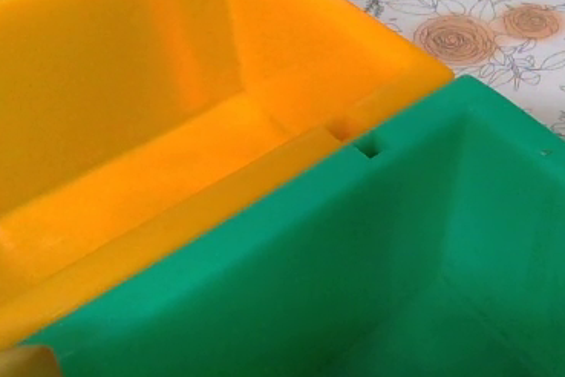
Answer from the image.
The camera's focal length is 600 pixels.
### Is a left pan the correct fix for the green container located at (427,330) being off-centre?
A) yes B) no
B) no

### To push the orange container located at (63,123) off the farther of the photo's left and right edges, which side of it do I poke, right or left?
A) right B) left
B) left

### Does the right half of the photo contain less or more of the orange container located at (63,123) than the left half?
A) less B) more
A) less

